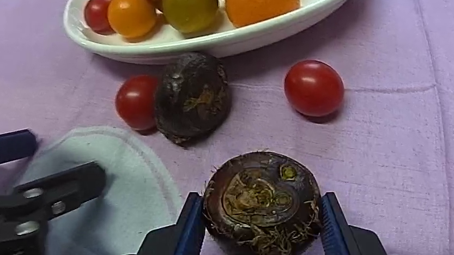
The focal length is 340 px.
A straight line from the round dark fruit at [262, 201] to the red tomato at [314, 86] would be 7 centimetres long.
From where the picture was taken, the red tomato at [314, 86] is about 16 centimetres away.
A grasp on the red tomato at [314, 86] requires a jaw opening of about 3 centimetres.
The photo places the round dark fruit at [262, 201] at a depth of 11 centimetres.
